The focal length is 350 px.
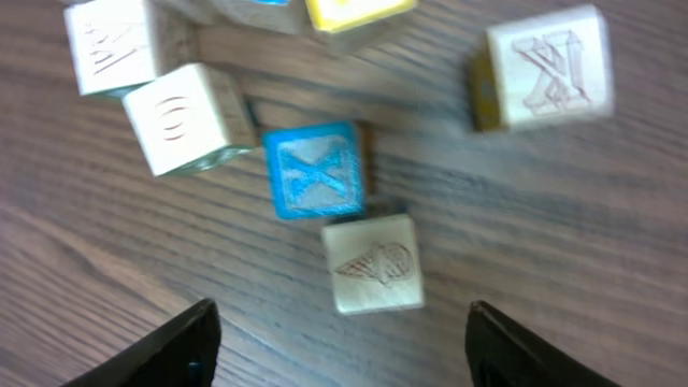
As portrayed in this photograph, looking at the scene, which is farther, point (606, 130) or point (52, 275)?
point (52, 275)

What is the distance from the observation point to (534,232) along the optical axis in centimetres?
13.5

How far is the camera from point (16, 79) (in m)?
0.160

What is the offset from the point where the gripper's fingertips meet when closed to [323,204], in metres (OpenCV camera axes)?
(-0.006, -0.031, 0.019)

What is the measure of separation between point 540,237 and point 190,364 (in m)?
0.127

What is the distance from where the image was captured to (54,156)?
0.162 metres

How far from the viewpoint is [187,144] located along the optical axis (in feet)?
0.390

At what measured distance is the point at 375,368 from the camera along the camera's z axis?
0.488 feet

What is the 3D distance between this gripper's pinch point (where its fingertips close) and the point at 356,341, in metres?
0.062

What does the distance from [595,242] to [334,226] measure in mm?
101

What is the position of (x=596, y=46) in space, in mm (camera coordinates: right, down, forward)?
(73, -42, 99)

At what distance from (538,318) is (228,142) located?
136mm

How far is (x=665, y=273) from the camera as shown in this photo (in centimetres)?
12.9

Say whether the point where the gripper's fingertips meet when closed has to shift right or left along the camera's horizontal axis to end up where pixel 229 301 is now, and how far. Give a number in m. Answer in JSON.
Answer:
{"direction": "left", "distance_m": 0.050}

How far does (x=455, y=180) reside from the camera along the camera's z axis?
0.137m

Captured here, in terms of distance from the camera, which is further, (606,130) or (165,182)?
(165,182)

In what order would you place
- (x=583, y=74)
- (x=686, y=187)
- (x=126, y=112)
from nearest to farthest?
1. (x=583, y=74)
2. (x=686, y=187)
3. (x=126, y=112)

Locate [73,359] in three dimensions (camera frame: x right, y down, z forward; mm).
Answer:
(-132, 83, 170)

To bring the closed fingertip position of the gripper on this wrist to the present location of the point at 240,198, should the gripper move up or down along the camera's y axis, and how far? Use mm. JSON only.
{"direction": "up", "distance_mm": 32}

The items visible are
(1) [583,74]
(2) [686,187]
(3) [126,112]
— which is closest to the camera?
(1) [583,74]

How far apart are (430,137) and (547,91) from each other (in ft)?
0.145

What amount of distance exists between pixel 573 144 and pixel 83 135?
207 mm

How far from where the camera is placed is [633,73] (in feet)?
0.409

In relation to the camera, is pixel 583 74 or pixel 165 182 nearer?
pixel 583 74

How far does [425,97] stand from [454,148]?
2.3 cm

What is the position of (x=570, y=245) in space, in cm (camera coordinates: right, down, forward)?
(8.8, 2.1, 13.3)

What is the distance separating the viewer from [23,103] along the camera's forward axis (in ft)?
0.529
